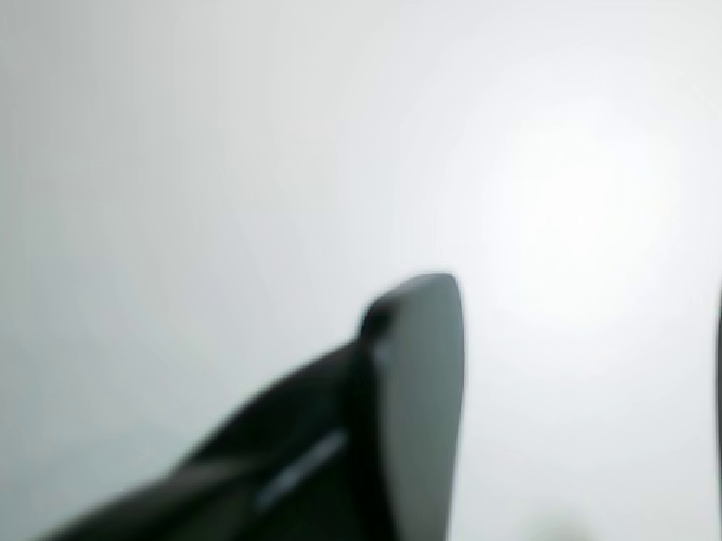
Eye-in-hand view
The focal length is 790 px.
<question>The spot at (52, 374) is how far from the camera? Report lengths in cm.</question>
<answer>16.4</answer>
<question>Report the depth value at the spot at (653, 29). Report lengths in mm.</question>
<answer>197</answer>
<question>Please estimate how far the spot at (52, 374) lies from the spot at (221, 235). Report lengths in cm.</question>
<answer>4.0</answer>
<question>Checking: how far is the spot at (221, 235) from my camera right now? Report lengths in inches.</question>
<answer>6.9</answer>
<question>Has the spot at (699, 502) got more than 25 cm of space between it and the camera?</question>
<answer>no</answer>
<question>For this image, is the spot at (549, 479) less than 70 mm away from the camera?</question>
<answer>no</answer>
